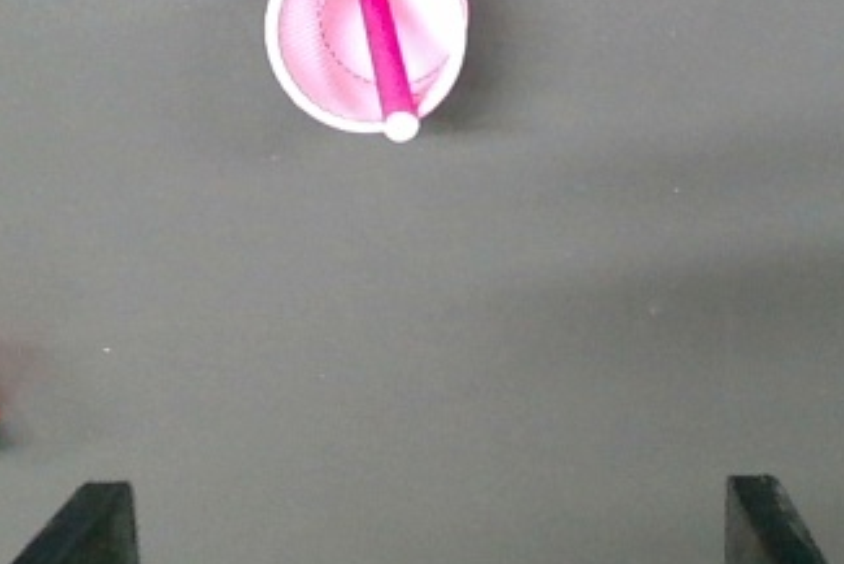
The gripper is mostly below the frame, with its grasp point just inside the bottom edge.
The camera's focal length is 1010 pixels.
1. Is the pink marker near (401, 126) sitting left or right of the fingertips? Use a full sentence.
With respect to the fingers, the pink marker near (401, 126) is located on the left.
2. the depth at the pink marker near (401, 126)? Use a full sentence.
Seen from the camera, the pink marker near (401, 126) lies at a depth of 444 mm.
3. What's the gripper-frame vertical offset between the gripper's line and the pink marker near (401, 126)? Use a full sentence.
The vertical component of the pink marker near (401, 126)'s offset from the gripper axis, in the wrist image, is 54 mm up.
